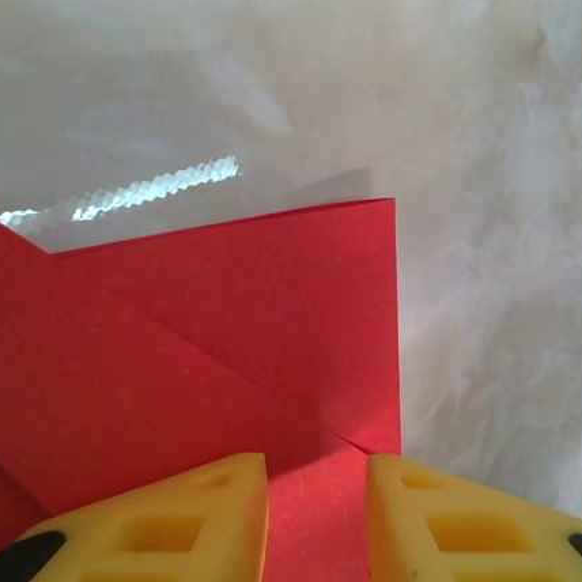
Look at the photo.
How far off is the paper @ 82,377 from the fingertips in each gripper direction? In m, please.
0.031 left, then 0.030 up, then 0.012 back

